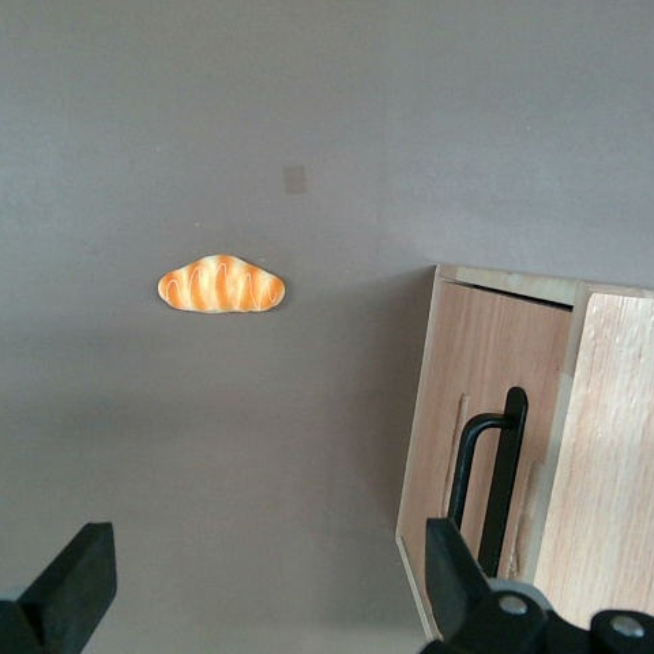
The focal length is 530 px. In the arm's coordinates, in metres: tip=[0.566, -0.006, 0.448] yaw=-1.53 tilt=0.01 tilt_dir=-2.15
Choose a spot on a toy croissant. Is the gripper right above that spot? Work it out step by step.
Toy croissant: at (222, 286)
Where the gripper would land: (290, 312)
Error right in the image: about -0.071 m
Error up in the image: about 0.034 m
Image right, in the arm's axes = (cos(yaw), sin(yaw)) = (cos(-1.53), sin(-1.53)) = (0.041, -0.999)
Image up, in the arm's axes = (-sin(yaw), cos(yaw)) = (0.999, 0.041)
Move = error right * image right + error up * image up = -0.071 * (0.041, -0.999) + 0.034 * (0.999, 0.041) = (0.031, 0.072) m
New position = tip + move = (0.566, -0.006) + (0.031, 0.072) = (0.597, 0.066) m
Distance to move = sqrt(0.031^2 + 0.072^2) = 0.078 m
Lined up (within 0.02 m)? 0.078 >= 0.02, so no
